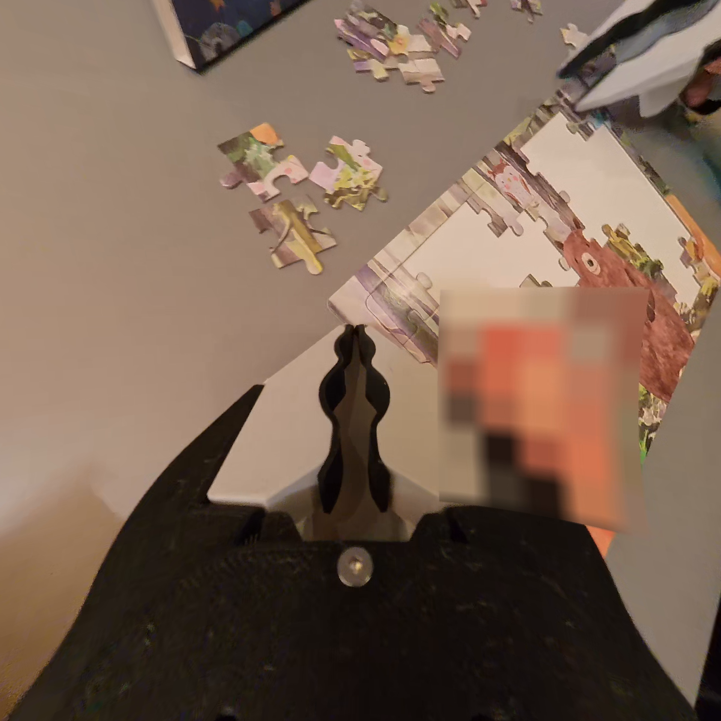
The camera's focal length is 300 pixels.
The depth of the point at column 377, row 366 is 10.5 centimeters.
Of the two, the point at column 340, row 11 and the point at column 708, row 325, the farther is the point at column 708, row 325.
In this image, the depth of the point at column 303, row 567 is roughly 5.0 centimeters.
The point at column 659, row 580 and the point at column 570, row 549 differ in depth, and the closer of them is the point at column 570, row 549.
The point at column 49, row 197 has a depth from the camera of 12.4 centimeters.
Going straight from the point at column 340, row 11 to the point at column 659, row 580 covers 40.4 centimeters.
